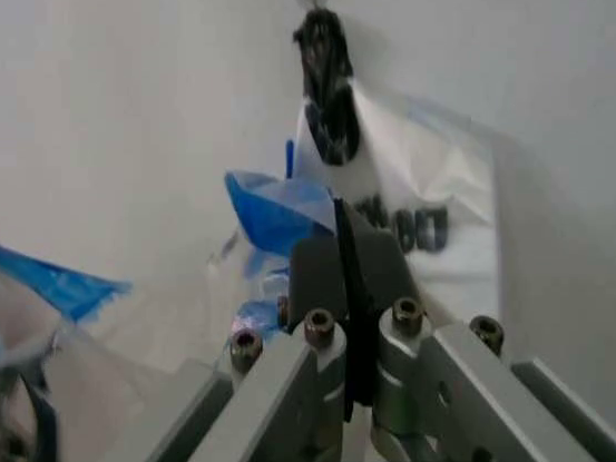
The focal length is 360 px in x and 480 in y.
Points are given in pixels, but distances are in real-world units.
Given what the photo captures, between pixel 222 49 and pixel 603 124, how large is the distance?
0.383m

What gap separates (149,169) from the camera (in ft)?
1.711

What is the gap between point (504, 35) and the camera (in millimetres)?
322

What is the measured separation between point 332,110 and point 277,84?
0.076 meters

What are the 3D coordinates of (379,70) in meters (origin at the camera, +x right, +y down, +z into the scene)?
(0.072, -0.122, 0.367)

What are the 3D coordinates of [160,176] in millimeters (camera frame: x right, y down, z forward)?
(-215, -60, 519)

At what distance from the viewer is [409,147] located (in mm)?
348

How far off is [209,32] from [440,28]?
0.831 feet

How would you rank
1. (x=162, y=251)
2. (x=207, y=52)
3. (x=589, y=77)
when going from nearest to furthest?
(x=589, y=77)
(x=207, y=52)
(x=162, y=251)

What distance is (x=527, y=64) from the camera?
1.061 feet

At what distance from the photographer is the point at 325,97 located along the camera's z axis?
36.9cm

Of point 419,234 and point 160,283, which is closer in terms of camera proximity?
point 419,234

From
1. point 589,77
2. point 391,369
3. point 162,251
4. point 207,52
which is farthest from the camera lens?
point 162,251

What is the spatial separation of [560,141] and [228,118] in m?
0.352

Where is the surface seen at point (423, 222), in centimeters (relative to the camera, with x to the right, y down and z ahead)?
(11.0, -0.6, 34.7)

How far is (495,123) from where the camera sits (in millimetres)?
348

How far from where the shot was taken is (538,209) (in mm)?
361

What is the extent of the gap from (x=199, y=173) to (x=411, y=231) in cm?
29.1

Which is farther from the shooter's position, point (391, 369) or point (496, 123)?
point (496, 123)

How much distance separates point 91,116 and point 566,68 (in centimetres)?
58.8

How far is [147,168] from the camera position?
52.2 centimetres

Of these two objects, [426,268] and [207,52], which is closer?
[426,268]

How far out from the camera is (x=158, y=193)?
0.530m
